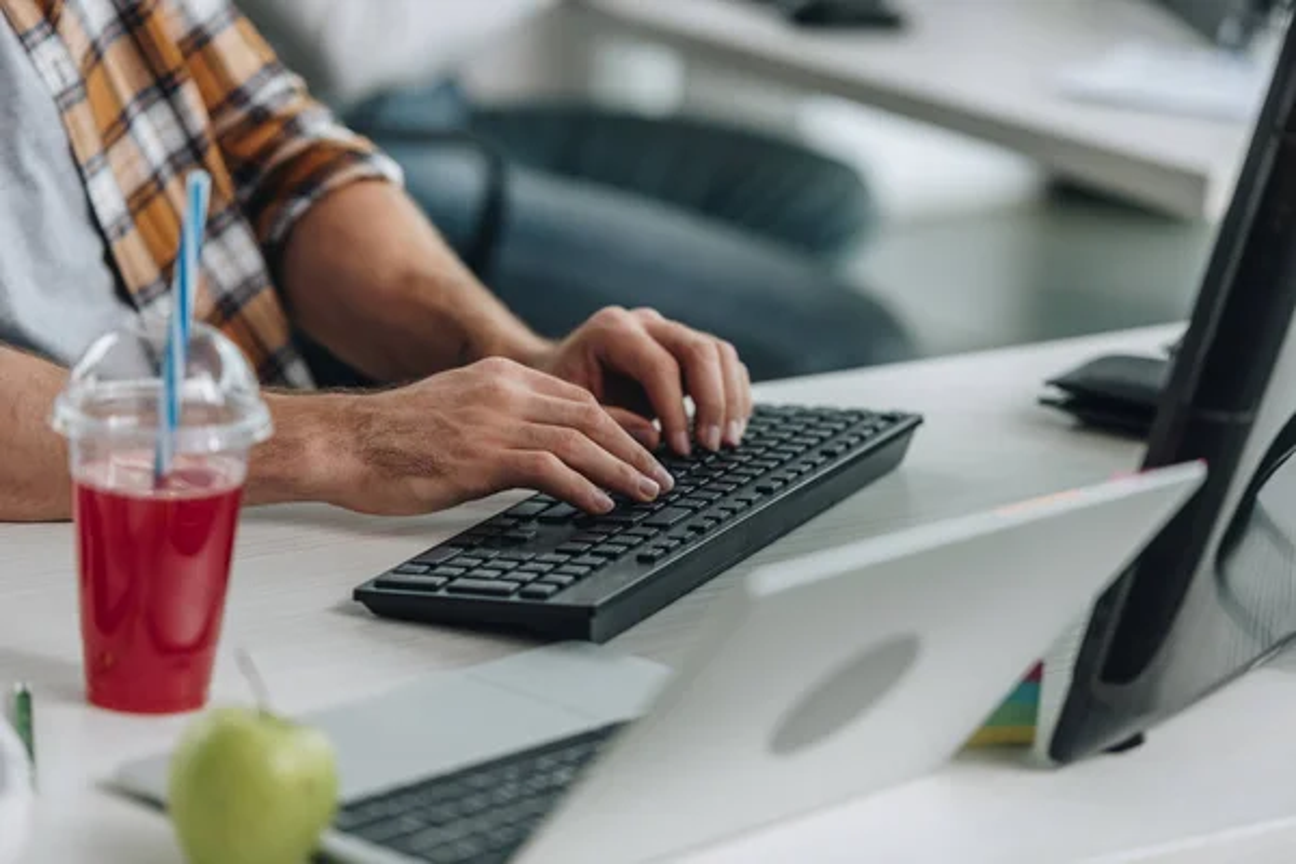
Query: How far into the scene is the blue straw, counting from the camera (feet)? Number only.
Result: 5.1
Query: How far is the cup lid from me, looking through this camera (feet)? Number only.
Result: 5.3
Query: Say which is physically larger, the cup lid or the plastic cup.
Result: plastic cup
